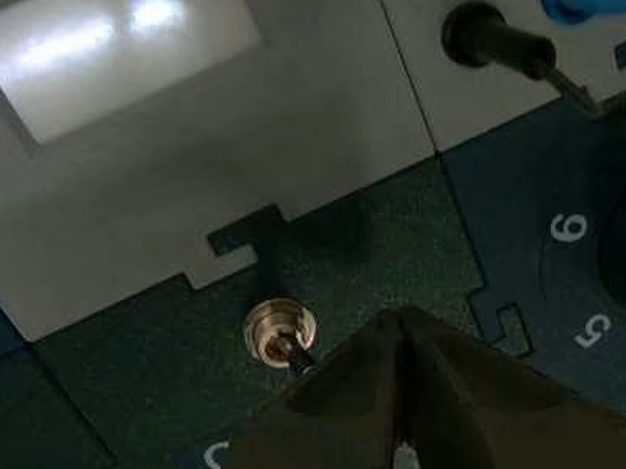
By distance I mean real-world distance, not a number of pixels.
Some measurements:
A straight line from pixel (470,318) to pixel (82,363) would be 9.3 cm long.
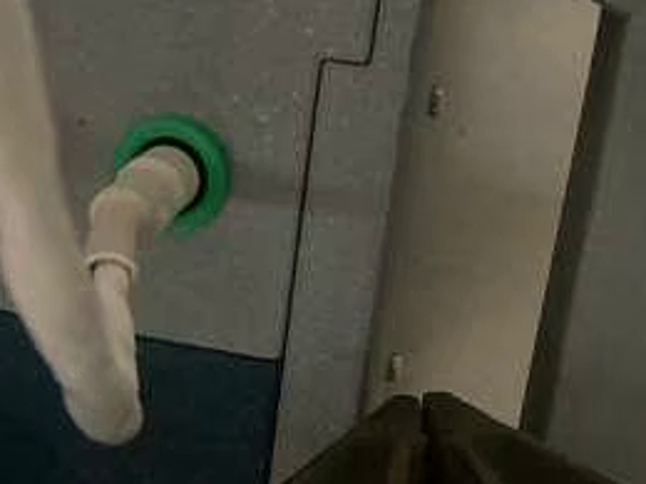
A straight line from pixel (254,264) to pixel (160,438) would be 2.7 cm long.
